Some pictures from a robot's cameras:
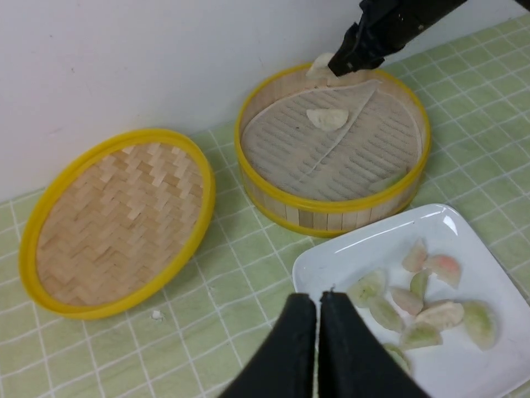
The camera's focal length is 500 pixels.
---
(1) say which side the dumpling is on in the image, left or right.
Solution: right
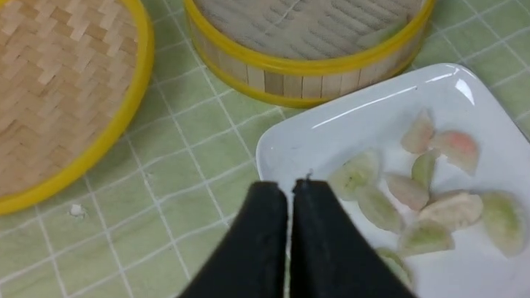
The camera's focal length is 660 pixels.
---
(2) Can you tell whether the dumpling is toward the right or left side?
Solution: right
